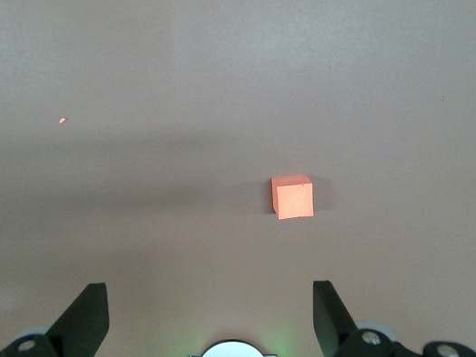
Determine how far the end effector tips are from the orange block at [292, 196]. (Unit: centimetres) Return JSON. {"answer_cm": 44.7}
